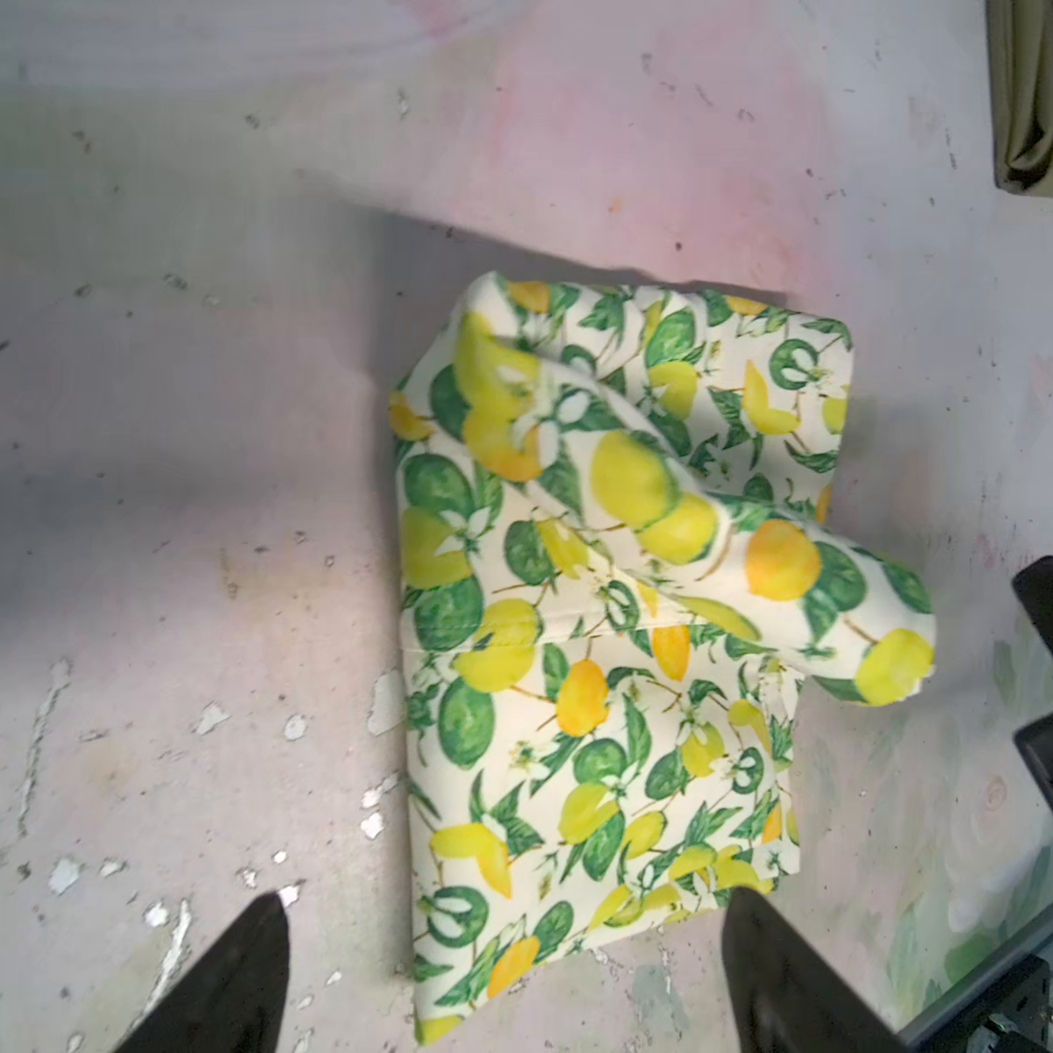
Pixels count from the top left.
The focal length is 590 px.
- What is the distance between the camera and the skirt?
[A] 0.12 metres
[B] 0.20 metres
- B
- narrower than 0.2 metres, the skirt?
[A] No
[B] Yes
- B
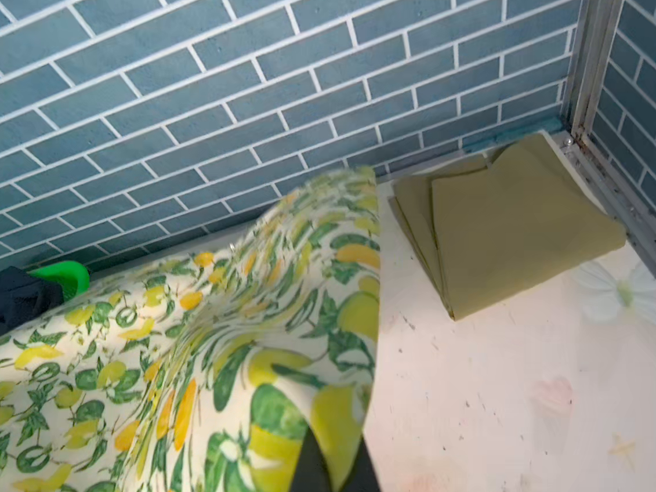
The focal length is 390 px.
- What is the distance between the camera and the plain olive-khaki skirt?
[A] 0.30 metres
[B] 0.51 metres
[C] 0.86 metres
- B
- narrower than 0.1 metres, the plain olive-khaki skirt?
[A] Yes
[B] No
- B
